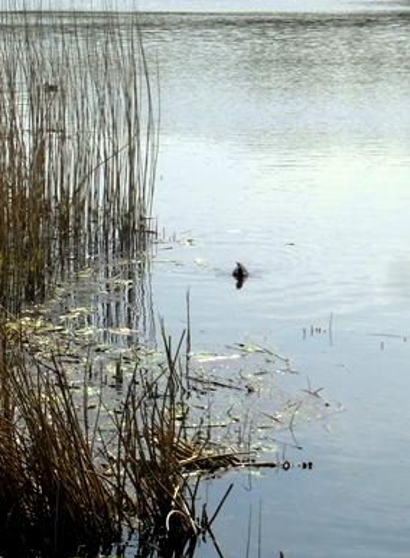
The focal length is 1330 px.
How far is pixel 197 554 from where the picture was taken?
370 cm

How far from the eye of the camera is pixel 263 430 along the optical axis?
15.2 ft

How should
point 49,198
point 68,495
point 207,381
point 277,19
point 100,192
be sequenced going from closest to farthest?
point 68,495 < point 207,381 < point 49,198 < point 100,192 < point 277,19

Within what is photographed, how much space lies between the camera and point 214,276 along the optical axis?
6.88 metres

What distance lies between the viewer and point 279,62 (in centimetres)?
1756

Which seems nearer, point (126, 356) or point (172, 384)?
point (172, 384)

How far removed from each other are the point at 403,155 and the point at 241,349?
19.0 ft

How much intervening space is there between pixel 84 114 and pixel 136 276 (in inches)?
54.2

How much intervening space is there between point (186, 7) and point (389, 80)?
1244 centimetres

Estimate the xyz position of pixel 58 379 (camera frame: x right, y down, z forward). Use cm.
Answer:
(-41, 28, 374)

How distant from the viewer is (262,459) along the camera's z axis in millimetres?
4381

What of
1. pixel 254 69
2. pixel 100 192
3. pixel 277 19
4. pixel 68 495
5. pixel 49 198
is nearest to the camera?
pixel 68 495

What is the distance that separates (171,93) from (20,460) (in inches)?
435

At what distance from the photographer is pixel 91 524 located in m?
3.66

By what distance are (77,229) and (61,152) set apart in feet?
1.46

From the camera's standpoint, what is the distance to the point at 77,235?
7.28 metres

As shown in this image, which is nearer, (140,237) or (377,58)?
(140,237)

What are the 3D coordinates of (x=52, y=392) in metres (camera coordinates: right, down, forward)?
(-0.43, 0.32, 3.73)

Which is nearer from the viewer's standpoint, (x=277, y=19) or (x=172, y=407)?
(x=172, y=407)

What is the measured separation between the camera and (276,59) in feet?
58.7

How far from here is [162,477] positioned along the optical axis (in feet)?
12.2

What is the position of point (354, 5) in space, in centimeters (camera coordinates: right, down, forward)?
(332, -610, 2951)

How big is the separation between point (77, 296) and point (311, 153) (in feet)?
16.3
